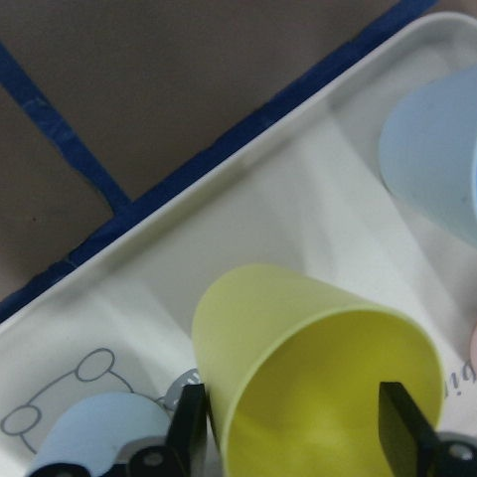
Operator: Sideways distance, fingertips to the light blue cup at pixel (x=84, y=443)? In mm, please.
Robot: Seen from the wrist camera, the light blue cup at pixel (x=84, y=443) is offset from the fingertips by 74 mm left.
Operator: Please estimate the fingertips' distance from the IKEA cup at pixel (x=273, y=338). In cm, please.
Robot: From the fingertips, the distance to the IKEA cup at pixel (x=273, y=338) comes to 3.8 cm.
